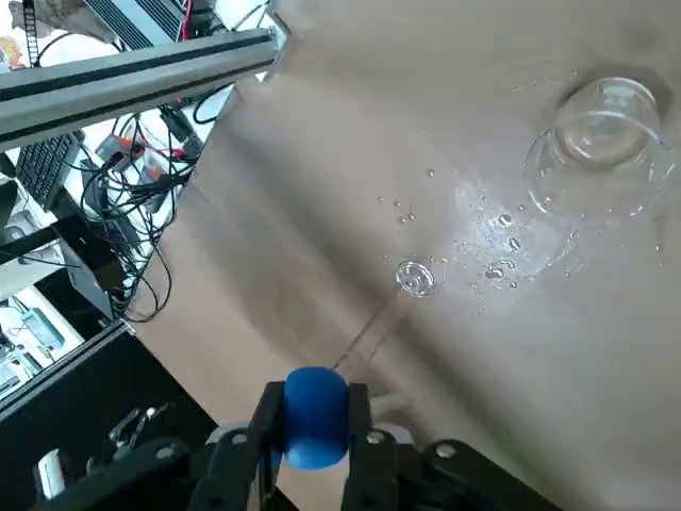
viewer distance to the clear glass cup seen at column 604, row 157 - 399 mm
